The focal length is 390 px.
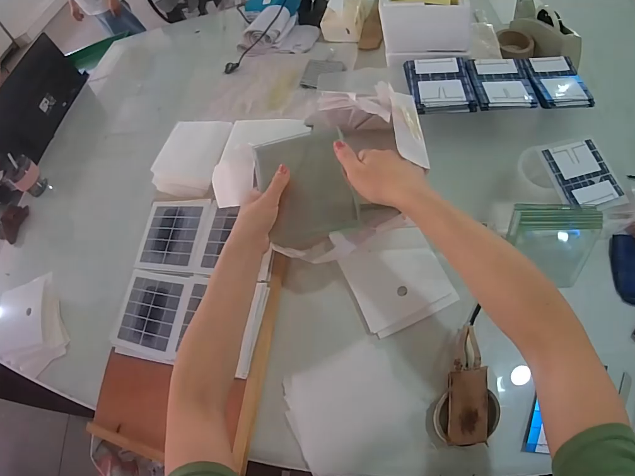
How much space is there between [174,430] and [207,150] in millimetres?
507

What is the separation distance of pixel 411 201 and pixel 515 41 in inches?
23.56

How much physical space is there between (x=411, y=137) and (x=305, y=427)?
405 millimetres

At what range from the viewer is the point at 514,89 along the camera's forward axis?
56.1cm

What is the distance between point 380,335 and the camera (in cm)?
54.0

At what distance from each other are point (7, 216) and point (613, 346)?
135.6 centimetres

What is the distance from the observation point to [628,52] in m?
0.760

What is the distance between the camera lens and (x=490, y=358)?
46.5 cm

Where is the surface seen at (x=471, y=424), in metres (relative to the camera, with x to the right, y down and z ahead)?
(0.201, 0.241, 0.429)

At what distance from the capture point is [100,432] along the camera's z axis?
50.5 centimetres

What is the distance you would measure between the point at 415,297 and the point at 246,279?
0.792 ft

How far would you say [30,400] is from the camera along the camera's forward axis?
2.650ft

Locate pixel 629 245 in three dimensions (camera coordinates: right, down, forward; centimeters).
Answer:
(52.6, 2.6, 49.2)

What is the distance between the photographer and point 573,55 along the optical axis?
60.3 cm

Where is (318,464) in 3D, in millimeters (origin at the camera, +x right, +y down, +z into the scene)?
(7, 310, 463)

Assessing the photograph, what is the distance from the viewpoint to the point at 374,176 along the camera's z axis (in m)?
0.418

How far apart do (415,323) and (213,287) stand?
28.7 centimetres

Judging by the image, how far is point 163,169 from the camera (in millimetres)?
699
